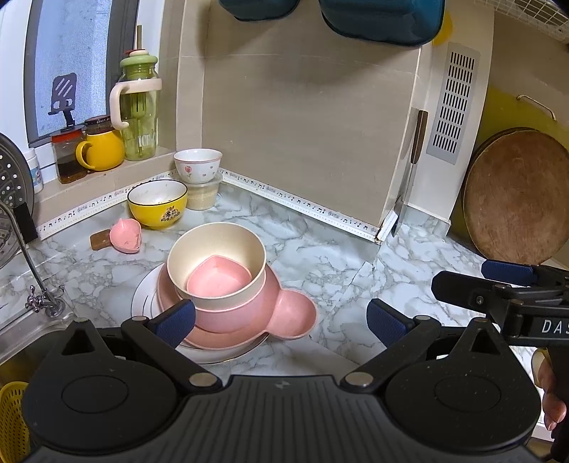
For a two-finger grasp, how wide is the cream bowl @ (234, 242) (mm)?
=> 113 mm.
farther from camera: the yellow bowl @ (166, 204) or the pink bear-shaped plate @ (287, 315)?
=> The yellow bowl.
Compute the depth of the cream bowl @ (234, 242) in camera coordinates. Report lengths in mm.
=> 335 mm.
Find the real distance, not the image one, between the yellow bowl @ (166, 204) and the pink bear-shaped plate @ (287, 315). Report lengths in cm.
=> 31.4 cm.
